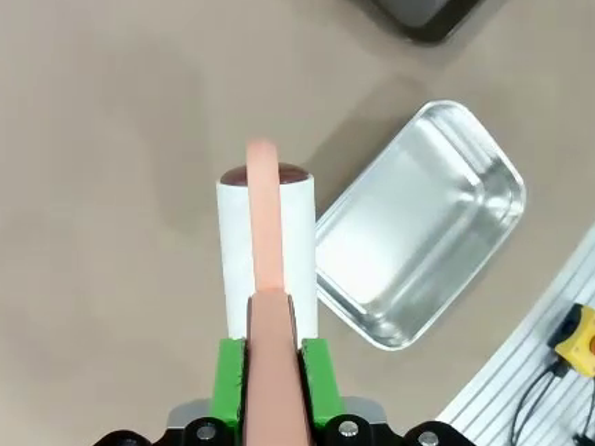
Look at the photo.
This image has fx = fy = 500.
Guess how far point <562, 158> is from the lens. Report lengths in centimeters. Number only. 46.1
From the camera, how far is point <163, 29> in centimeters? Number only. 37.2
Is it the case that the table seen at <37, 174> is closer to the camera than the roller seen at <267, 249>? no
